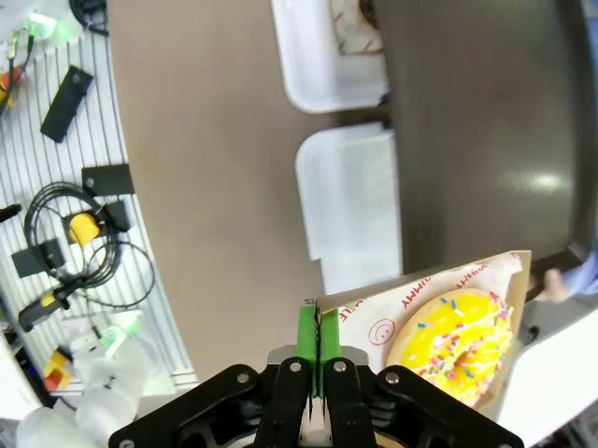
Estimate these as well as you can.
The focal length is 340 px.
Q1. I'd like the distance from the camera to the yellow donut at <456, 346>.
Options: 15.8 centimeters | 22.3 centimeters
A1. 15.8 centimeters

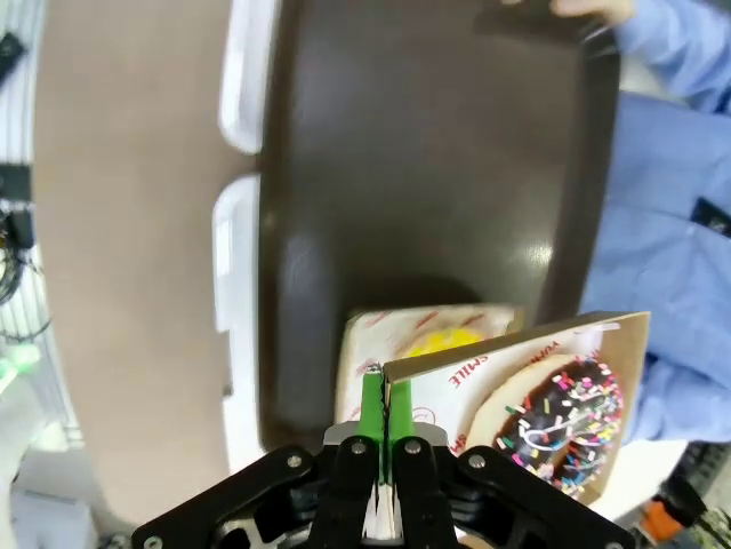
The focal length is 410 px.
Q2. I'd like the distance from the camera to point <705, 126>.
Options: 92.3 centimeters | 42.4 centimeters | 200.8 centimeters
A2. 42.4 centimeters

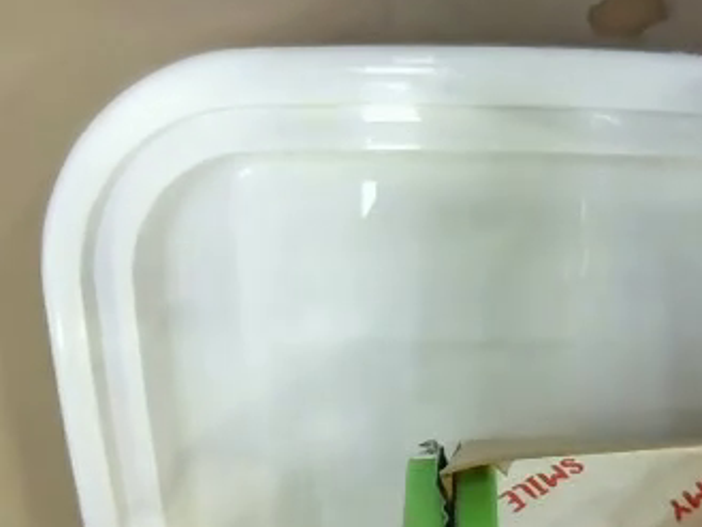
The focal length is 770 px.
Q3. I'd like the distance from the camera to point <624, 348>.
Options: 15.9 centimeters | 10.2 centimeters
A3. 15.9 centimeters

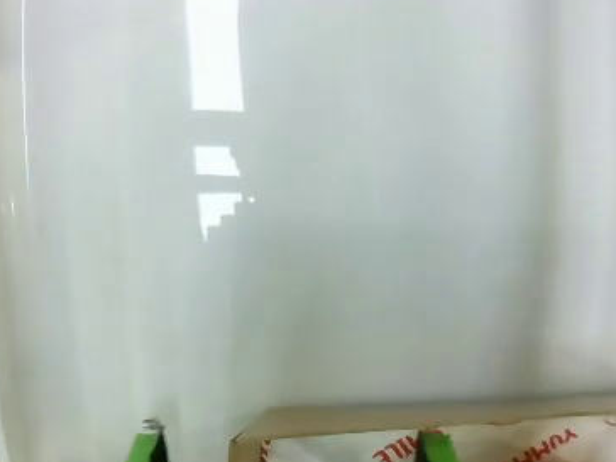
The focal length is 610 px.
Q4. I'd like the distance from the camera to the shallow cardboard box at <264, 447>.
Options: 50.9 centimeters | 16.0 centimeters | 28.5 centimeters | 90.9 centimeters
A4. 16.0 centimeters

